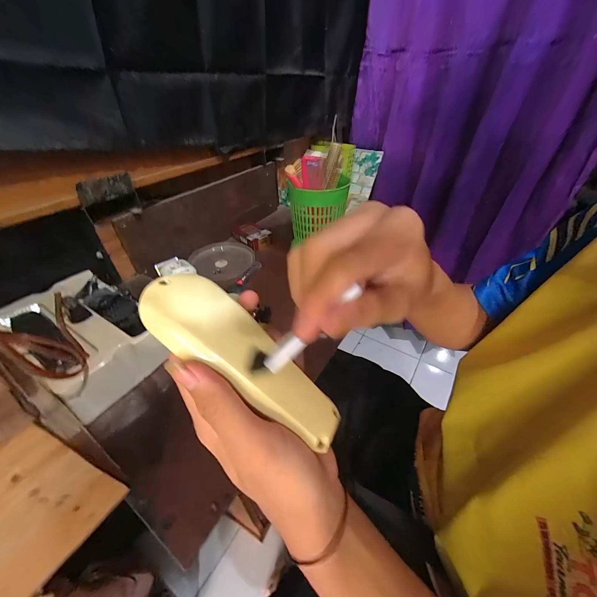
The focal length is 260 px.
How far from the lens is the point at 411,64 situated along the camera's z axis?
2.558ft

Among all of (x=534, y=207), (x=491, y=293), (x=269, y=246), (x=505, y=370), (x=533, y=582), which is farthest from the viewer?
(x=534, y=207)

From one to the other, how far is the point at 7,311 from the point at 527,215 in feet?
4.129

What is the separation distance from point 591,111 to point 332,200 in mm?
718

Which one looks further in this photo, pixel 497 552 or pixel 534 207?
pixel 534 207

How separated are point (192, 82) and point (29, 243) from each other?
1.147ft

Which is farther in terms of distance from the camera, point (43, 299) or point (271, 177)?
point (271, 177)

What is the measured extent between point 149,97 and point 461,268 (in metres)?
0.997

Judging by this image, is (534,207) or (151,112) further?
(534,207)

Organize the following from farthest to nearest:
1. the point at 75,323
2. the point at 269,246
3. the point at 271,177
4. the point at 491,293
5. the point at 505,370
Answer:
1. the point at 271,177
2. the point at 269,246
3. the point at 75,323
4. the point at 491,293
5. the point at 505,370

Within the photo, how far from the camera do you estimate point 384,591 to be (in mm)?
157

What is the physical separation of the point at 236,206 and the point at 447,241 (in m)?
0.784

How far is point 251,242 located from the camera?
0.583m

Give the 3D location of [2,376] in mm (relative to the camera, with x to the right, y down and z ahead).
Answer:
(-174, 46, 154)

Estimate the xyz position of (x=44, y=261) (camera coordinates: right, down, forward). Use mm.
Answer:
(-385, -56, 397)

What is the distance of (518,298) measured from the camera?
276 mm

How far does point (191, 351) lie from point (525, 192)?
110.6 centimetres

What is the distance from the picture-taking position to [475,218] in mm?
902

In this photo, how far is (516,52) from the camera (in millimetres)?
644

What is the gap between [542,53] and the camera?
62.5 cm

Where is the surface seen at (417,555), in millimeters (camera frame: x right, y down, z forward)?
(121, 262, 267)

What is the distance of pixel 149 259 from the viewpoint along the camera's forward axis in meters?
0.486

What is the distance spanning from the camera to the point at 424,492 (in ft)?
1.018
